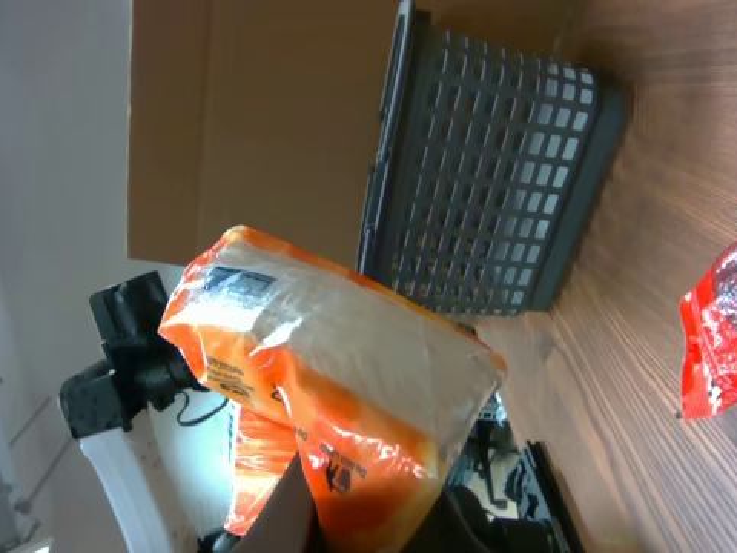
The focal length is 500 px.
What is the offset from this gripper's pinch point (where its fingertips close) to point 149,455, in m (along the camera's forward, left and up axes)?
(0.421, 0.227, -0.152)

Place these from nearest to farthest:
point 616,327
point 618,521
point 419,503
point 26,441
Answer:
point 419,503, point 618,521, point 616,327, point 26,441

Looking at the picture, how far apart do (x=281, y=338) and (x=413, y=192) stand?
557mm

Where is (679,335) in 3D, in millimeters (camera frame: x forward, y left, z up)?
(445, -277, -53)

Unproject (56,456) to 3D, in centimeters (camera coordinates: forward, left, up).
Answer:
(258.7, 164.7, -95.2)

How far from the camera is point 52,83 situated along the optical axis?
2.01 meters

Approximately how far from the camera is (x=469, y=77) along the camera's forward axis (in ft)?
1.84

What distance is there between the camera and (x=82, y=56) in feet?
6.50

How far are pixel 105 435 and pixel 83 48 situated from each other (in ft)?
6.69

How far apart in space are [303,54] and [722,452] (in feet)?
2.73

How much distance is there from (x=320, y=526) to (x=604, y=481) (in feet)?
1.82

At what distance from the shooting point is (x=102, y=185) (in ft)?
7.05

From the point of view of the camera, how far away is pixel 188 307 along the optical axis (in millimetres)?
86

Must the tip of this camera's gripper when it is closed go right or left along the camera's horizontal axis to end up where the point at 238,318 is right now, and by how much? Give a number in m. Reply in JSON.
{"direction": "left", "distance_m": 0.020}

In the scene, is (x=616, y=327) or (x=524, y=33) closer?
(x=616, y=327)

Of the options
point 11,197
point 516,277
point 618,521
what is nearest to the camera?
point 618,521

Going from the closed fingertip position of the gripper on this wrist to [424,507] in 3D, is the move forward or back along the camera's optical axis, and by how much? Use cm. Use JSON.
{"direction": "back", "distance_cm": 3.1}

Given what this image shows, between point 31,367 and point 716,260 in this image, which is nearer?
point 716,260

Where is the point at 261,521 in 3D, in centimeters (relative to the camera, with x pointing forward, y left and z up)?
(6.2, 1.3, -3.1)

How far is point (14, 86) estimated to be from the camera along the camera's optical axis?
2005mm

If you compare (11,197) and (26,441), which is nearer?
(11,197)

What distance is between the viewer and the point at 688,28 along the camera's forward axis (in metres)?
0.50

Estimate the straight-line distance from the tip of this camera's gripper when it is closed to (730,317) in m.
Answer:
0.36

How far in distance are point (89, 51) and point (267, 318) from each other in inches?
93.69

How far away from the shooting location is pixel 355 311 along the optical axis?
0.08 metres

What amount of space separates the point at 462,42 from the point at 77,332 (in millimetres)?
2409

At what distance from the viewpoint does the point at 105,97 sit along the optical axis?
6.675 ft
